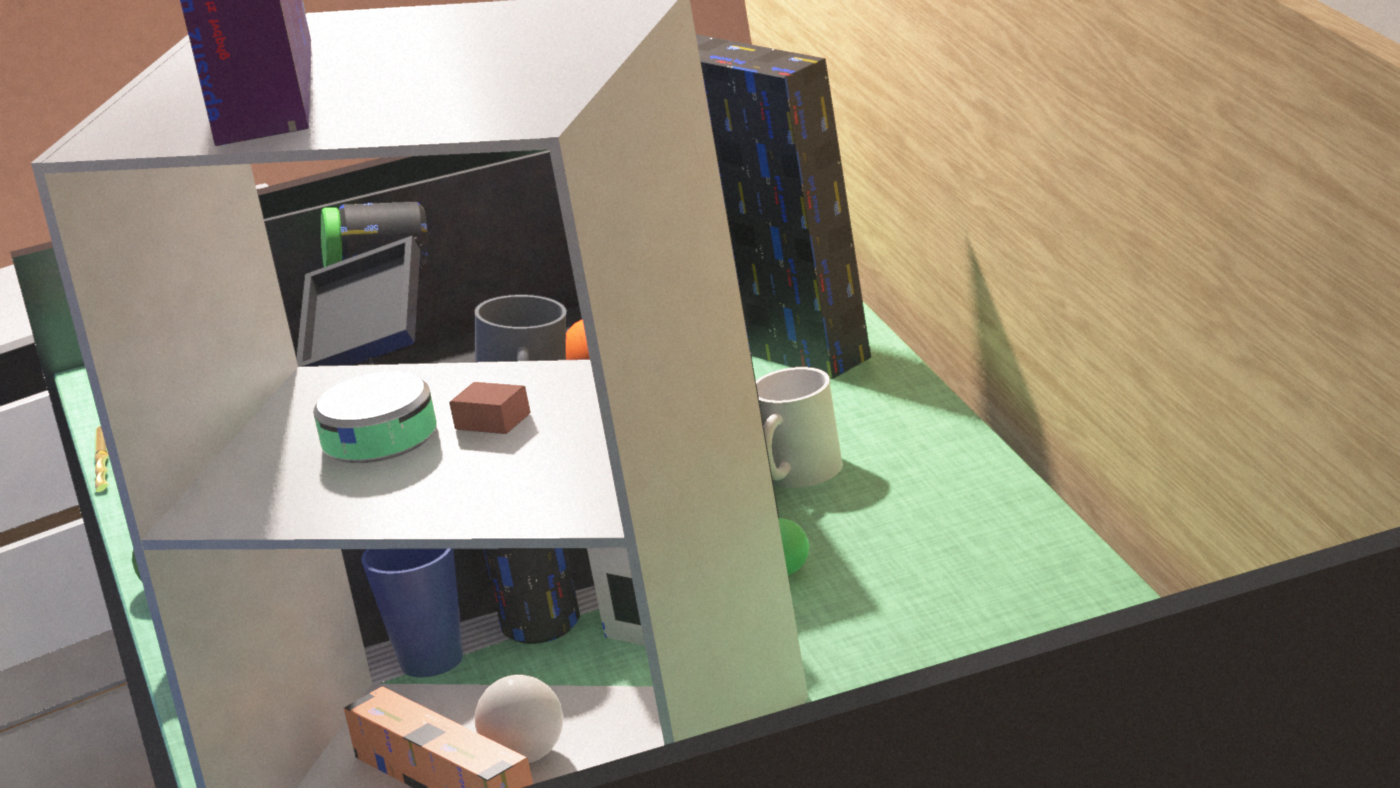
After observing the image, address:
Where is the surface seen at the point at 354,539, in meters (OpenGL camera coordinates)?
(-0.233, -0.098, -2.159)

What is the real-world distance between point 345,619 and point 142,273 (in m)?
0.410

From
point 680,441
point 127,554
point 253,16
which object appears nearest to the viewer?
point 253,16

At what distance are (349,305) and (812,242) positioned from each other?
441 millimetres

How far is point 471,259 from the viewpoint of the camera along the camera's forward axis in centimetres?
317.5

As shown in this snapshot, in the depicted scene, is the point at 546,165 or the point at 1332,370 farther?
the point at 546,165

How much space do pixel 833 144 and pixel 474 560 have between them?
549 millimetres

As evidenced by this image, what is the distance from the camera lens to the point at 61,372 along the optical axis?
329.4 centimetres

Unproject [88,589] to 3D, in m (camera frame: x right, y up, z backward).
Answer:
(-0.712, -0.228, -3.723)

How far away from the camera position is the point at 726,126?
293.5 cm

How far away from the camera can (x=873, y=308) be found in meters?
3.217

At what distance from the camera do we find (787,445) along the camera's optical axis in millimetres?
2760

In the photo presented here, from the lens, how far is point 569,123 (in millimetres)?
1996

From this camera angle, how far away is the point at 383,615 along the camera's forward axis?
255.9 cm

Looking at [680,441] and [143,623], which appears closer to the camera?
[680,441]

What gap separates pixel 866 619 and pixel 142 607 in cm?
65.7

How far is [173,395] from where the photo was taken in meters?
2.260
